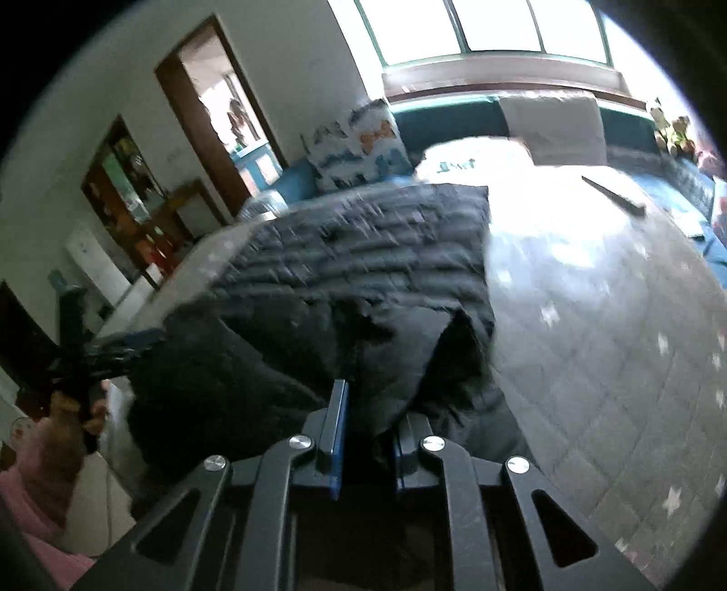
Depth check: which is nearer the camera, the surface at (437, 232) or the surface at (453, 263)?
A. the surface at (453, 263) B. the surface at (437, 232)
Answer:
A. the surface at (453, 263)
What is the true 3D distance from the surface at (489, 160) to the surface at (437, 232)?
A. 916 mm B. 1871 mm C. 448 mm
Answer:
A. 916 mm
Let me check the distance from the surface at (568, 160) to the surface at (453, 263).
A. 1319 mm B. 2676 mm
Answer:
A. 1319 mm
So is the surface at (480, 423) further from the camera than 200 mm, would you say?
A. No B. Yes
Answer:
A. No
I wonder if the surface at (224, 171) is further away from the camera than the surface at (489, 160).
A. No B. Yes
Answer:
B. Yes
